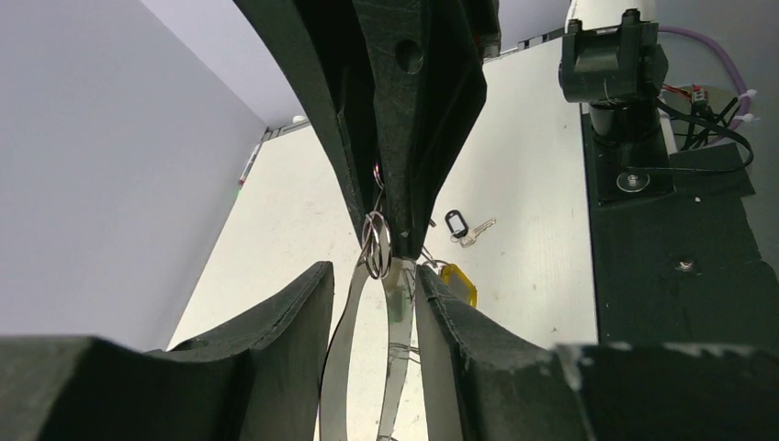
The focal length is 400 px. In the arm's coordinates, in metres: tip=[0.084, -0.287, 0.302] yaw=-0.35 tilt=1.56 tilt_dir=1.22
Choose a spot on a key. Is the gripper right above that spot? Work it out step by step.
Key: pixel (468, 239)
Going straight down, the gripper lands at: (394, 288)
Gap right in the image ≈ -0.046 m, ignoring height (the point only appears right of the landing spot because of the viewpoint)
Gap up in the image ≈ 0.220 m
Image right, in the arm's axes = (cos(yaw), sin(yaw)) = (cos(-0.35), sin(-0.35)) = (0.939, -0.343)
Image up, in the arm's axes = (-sin(yaw), cos(yaw)) = (0.343, 0.939)
Move = gap right · image right + gap up · image up = -0.046 · (0.939, -0.343) + 0.220 · (0.343, 0.939) = (0.032, 0.222) m
Target = tip + move = (0.084, -0.287) + (0.032, 0.222) = (0.116, -0.065) m
Distance to move = √(0.032² + 0.222²) = 0.224 m
Lined up (within 0.02 m)? 0.224 ≥ 0.02, so no
